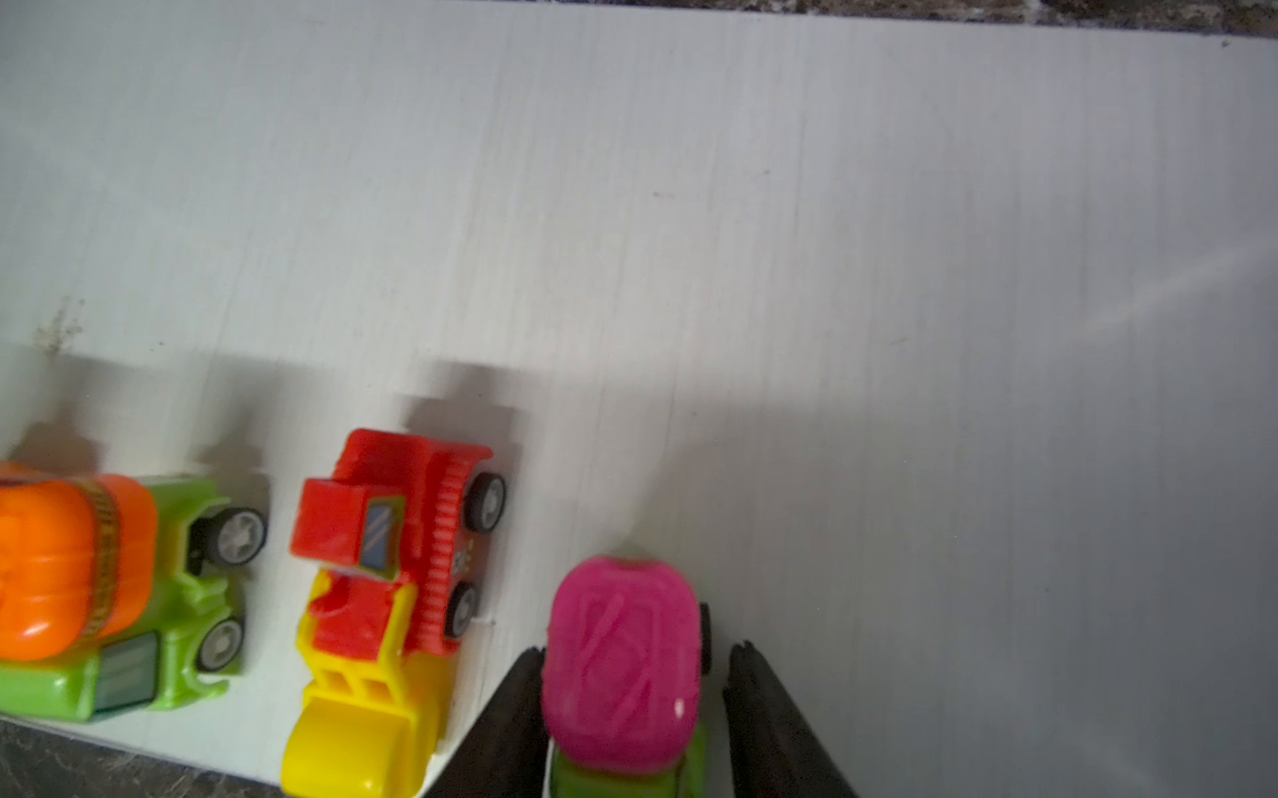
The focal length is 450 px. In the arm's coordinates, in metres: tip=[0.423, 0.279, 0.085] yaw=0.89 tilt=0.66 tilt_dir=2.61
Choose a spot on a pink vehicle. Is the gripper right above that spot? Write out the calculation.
Pink vehicle: at (628, 646)
Spot straight below the gripper: (634, 665)
Offset right in the image ≈ 0.001 m
Offset up in the image ≈ 0.011 m
Image right, in the arm's axes = (cos(yaw), sin(yaw)) = (cos(0.89), sin(0.89)) = (0.629, 0.777)
Image up, in the arm's axes = (-sin(yaw), cos(yaw)) = (-0.777, 0.629)
Move = offset right × image right + offset up × image up = 0.001 × (0.629, 0.777) + 0.011 × (-0.777, 0.629) = (-0.008, 0.008) m
Goal = tip + move = (0.423, 0.279) + (-0.008, 0.008) = (0.415, 0.287) m
Distance to move = √((-0.008)² + 0.008²) = 0.011 m
Lined up (within 0.02 m)? 0.011 < 0.02, so yes
